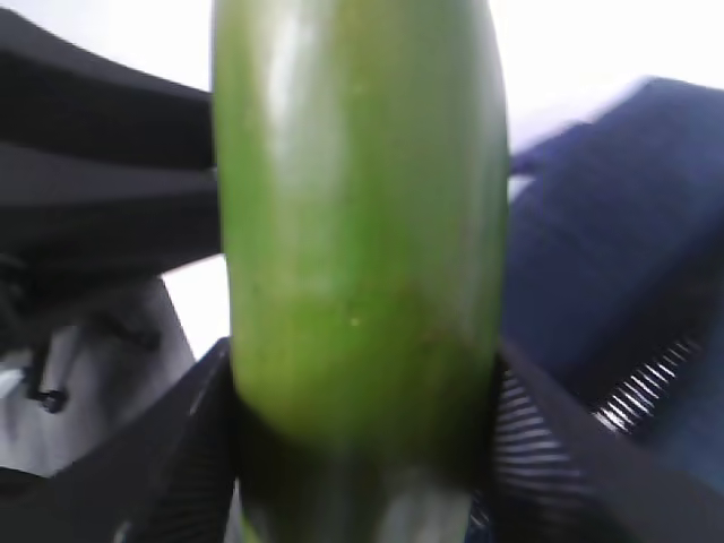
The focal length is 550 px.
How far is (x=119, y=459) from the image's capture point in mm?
72

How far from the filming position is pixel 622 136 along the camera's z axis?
0.605ft

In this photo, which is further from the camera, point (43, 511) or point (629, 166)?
point (629, 166)

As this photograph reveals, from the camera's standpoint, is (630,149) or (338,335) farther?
(630,149)

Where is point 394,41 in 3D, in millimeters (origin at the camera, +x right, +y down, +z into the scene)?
(4, -26, 69)

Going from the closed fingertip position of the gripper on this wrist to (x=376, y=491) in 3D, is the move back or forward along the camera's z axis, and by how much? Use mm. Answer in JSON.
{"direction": "back", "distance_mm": 29}

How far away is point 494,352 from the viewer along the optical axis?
101 mm

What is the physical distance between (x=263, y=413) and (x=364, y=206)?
0.131 feet

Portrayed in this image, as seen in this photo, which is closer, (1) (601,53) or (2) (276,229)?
(2) (276,229)

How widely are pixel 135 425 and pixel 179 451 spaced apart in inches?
0.45

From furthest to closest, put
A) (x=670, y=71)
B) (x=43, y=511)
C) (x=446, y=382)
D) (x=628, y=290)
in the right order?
(x=670, y=71), (x=628, y=290), (x=446, y=382), (x=43, y=511)

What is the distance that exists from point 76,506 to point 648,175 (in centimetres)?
17.4

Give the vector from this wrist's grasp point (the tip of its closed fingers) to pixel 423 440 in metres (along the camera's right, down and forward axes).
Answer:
(0.011, 0.005, -0.031)

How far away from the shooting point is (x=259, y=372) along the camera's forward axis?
0.088m

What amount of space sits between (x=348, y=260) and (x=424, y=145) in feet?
0.061

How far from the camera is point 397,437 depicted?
0.088 m

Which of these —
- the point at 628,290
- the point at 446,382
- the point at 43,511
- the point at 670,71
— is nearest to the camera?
the point at 43,511

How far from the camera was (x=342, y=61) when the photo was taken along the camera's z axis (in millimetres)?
69

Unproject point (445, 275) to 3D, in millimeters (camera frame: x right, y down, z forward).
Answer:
(12, 4, 81)

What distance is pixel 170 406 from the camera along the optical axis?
8.6 cm

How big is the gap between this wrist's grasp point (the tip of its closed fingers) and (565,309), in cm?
8.0

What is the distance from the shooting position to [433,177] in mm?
75

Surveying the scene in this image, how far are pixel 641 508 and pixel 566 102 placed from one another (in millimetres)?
382

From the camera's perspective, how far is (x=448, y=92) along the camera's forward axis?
7.3cm

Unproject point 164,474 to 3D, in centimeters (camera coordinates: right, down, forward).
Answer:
(-2.4, 2.7, 6.9)

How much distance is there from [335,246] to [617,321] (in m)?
0.123

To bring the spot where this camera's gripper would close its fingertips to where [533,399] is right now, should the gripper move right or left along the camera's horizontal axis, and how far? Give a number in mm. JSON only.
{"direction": "right", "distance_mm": 28}
